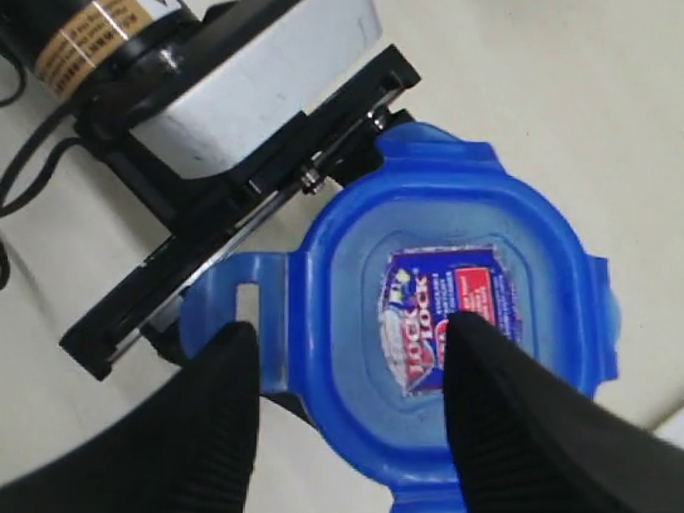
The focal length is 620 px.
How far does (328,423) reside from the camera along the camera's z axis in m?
0.148

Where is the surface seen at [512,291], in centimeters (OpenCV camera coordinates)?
(4.5, 0.9, 16.7)

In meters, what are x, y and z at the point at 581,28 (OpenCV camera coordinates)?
(0.153, -0.146, 0.394)

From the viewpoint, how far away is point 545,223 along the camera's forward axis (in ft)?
0.561

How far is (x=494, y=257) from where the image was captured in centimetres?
16.7

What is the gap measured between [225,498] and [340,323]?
2.59 inches

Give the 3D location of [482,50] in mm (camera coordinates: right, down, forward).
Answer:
(86, -126, 376)

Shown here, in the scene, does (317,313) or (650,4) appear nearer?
(317,313)

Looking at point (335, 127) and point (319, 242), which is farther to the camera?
point (335, 127)

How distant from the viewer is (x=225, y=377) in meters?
0.093

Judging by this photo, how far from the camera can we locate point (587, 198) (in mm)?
380

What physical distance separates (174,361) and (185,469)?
137 millimetres

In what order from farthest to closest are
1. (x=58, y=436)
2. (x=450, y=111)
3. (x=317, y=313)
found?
(x=450, y=111) → (x=58, y=436) → (x=317, y=313)

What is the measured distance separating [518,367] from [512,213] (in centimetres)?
8.3

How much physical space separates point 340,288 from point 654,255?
300 millimetres

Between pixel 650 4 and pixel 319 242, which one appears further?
pixel 650 4

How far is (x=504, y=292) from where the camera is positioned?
166 millimetres

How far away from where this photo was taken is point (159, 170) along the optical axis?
195 mm

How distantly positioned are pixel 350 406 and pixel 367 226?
0.146 feet

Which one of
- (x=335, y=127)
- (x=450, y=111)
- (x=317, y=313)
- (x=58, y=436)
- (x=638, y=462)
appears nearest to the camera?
(x=638, y=462)

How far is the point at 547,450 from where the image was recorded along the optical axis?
0.236 ft

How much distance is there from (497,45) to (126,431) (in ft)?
1.176

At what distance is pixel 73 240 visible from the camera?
0.309m
